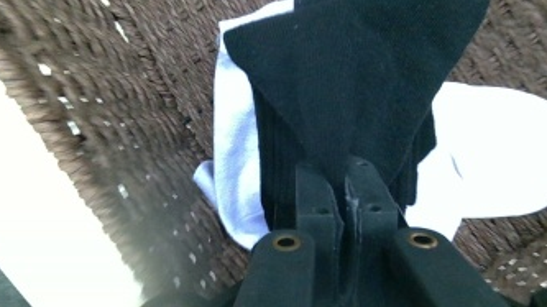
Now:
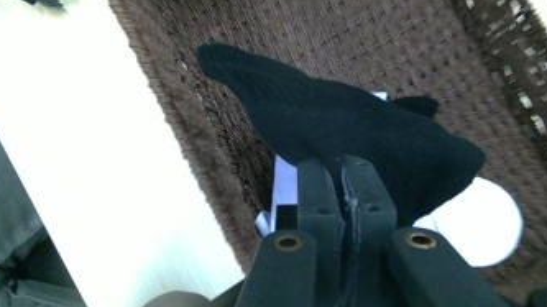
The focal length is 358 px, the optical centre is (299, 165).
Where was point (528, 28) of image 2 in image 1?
out of view
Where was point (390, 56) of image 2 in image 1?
out of view
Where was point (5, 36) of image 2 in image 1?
out of view
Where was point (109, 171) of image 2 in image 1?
[3, 118]
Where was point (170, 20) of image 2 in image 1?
out of view
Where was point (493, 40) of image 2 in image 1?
out of view
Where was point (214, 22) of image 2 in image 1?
out of view
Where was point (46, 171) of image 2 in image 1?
out of view
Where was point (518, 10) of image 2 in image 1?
out of view
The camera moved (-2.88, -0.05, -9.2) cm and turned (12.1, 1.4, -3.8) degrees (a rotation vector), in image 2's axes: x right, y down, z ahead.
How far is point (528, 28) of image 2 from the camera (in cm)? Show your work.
Match in image 1: out of view, so can't triangulate
Depth by eye ≈ 27.1 cm
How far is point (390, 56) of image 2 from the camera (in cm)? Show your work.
Match in image 1: out of view, so can't triangulate
Depth by eye ≈ 32.0 cm
